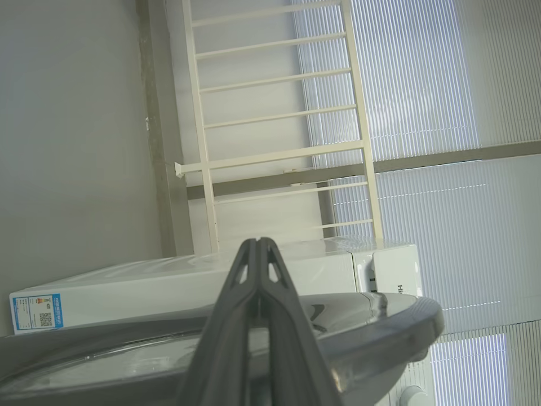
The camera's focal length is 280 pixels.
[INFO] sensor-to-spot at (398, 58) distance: 1.295 m.
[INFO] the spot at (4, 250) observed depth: 0.531 m.
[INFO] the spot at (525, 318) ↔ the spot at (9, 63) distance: 2.108 m.
